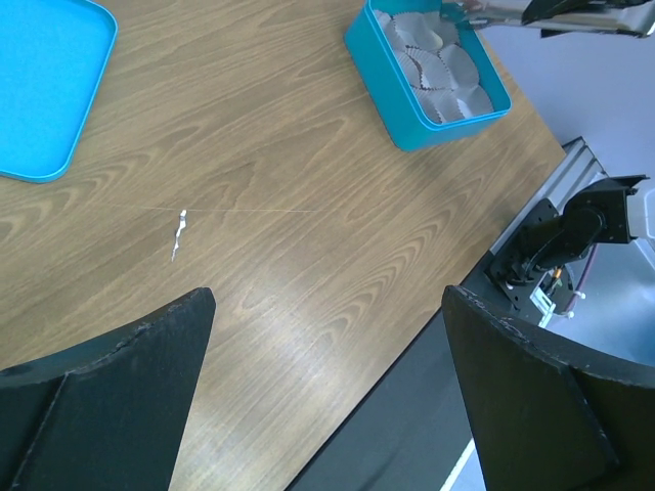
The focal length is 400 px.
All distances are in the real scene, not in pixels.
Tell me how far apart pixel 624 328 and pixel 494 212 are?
0.964ft

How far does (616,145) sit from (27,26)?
0.83 meters

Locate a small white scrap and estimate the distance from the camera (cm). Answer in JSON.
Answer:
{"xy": [178, 233], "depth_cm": 35.6}

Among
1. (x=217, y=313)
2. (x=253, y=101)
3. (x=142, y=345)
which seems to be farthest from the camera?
(x=253, y=101)

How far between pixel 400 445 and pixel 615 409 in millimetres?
374

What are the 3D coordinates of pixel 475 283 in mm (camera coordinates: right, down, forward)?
(181, 44, 502)

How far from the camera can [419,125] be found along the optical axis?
1.537ft

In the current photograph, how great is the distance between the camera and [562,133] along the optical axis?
73.4 centimetres

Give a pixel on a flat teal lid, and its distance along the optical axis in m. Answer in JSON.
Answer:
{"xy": [41, 83], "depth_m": 0.338}

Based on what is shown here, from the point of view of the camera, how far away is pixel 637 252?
0.70m

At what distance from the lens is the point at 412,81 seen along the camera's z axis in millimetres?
515

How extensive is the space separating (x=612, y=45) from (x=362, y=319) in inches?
23.43

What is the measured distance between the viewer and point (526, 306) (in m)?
0.52

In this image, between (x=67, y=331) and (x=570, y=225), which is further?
(x=570, y=225)

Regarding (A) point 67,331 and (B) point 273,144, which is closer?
(A) point 67,331

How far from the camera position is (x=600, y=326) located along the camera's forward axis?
59.3 centimetres

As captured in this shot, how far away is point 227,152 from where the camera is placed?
401mm

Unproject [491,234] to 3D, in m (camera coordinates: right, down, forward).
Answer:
(0.220, -0.019, 0.546)

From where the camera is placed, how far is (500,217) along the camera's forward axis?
567 millimetres
